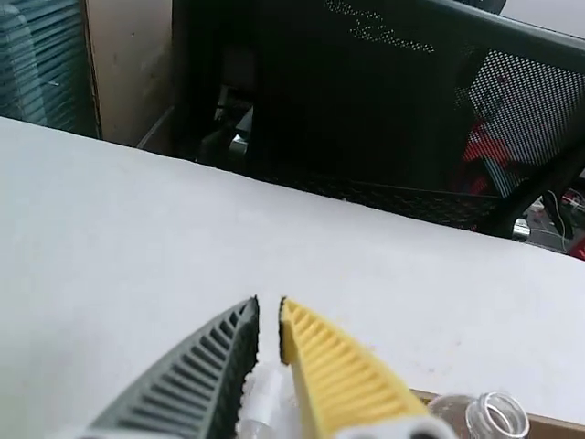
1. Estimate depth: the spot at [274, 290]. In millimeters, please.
285
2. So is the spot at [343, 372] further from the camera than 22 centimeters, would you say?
nope
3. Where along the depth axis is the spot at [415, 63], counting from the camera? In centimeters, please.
43.9
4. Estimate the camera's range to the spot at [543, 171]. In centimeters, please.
50.5
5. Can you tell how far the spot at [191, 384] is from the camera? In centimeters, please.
8.5
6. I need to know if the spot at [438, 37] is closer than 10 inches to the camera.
nope
